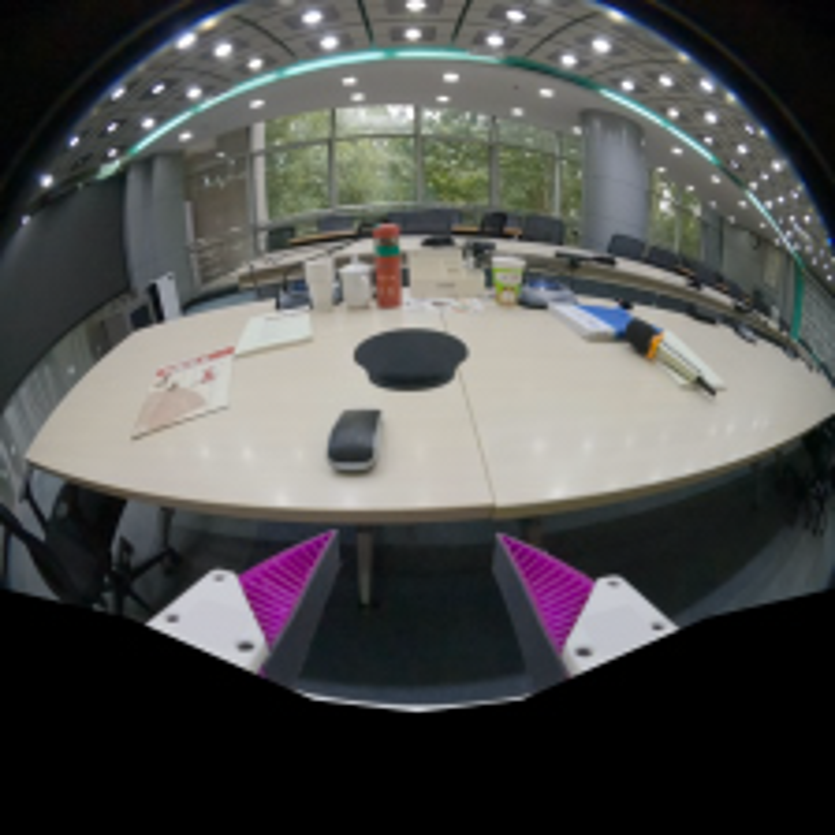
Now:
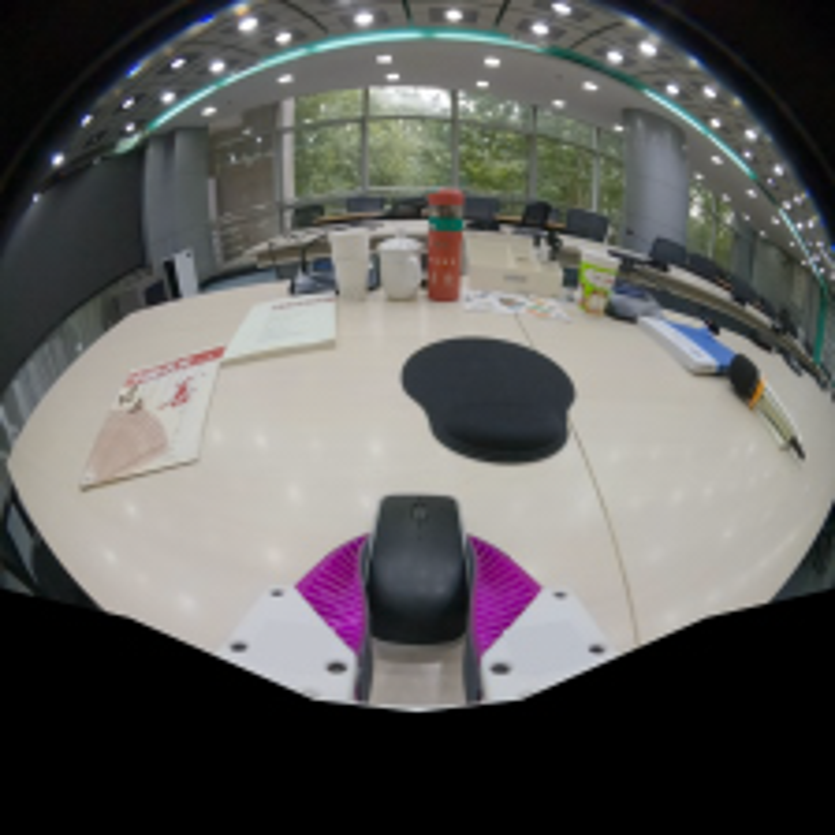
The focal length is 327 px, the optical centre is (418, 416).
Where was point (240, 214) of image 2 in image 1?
[217, 237]
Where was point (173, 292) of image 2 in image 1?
[157, 315]
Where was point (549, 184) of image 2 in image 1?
[515, 190]
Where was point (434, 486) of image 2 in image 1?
[369, 405]
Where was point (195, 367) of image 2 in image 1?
[214, 360]
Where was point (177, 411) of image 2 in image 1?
[207, 385]
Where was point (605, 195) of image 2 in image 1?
[572, 196]
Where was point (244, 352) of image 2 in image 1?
[249, 348]
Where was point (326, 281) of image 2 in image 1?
[302, 298]
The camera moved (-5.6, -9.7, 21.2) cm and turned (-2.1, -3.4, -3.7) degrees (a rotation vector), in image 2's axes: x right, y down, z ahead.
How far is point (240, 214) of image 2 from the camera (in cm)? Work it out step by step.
Same point in image 1: (217, 237)
Lens distortion: too large to triangulate
Depth by eye ≈ 395.6 cm
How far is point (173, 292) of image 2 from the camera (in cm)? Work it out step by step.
Same point in image 1: (157, 315)
Lens distortion: too large to triangulate
Depth by eye ≈ 306.8 cm
